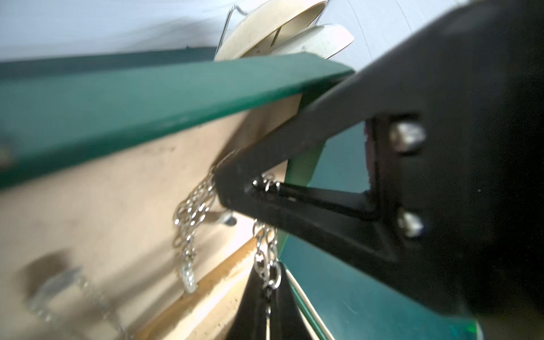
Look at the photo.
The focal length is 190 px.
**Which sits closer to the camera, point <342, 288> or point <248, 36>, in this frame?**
point <248, 36>

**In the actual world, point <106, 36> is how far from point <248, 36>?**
approx. 21.2cm

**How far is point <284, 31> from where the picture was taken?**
approx. 21.7cm

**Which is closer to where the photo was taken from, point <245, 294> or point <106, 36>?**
point <245, 294>

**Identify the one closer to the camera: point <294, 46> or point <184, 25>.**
point <294, 46>

